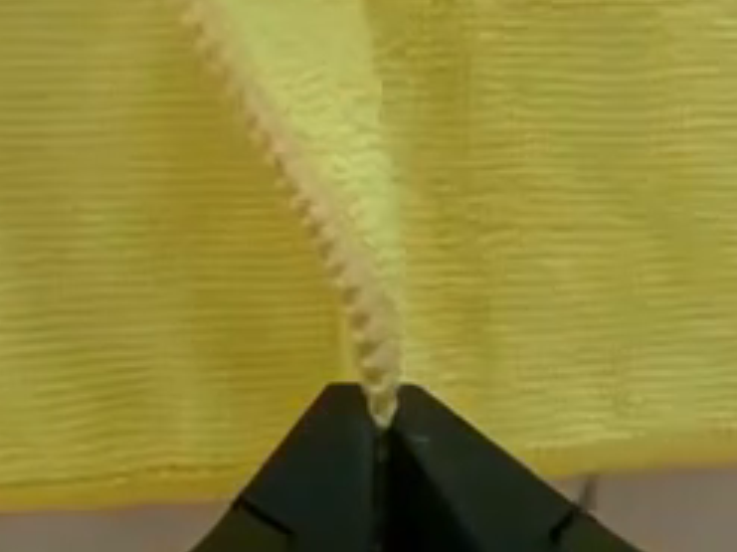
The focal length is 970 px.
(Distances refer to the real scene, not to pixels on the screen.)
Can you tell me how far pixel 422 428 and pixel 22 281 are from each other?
0.071 m

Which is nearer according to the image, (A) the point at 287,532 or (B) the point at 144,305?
(A) the point at 287,532

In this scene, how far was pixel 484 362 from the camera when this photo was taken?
14.4 centimetres

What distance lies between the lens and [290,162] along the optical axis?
0.138m

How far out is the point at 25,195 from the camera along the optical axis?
0.135 m

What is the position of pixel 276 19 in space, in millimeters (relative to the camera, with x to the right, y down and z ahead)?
(-14, -37, 138)

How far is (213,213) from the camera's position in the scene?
0.140 metres

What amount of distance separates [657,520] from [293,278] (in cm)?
8.2

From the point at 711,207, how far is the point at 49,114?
0.099 meters

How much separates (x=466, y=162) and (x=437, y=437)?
62mm

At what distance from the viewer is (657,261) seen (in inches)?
5.86

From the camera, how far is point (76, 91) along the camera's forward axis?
135mm

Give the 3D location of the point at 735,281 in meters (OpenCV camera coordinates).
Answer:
(0.055, 0.001, 0.151)

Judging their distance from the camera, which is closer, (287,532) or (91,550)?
(287,532)

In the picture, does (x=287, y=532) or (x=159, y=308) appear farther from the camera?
(x=159, y=308)

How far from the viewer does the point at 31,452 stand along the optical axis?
13.6 centimetres

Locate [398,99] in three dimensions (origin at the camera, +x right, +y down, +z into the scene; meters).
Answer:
(0.004, -0.026, 0.143)

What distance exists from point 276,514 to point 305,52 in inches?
3.27

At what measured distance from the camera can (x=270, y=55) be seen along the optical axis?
0.137 m

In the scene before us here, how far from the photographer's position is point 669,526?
17.5 centimetres

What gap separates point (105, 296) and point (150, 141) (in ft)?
0.077
